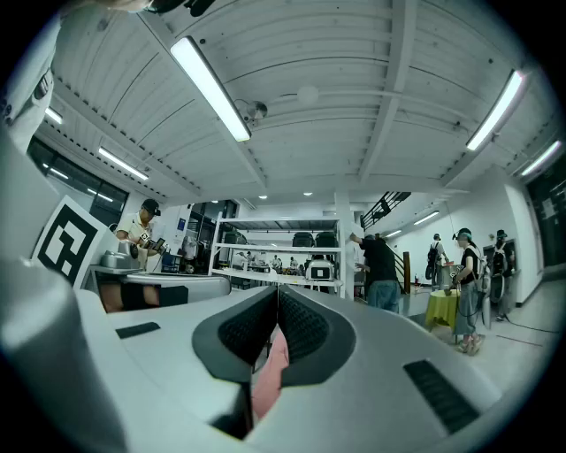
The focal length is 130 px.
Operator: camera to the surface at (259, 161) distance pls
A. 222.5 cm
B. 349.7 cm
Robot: A. 222.5 cm
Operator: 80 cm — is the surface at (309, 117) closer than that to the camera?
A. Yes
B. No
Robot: B. No
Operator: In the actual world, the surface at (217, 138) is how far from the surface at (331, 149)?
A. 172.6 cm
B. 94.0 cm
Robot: A. 172.6 cm
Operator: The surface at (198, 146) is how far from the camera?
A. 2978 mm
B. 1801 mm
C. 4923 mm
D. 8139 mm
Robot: B. 1801 mm
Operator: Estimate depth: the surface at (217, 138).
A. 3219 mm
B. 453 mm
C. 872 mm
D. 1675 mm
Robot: D. 1675 mm
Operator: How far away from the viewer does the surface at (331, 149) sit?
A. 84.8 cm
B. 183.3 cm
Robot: B. 183.3 cm
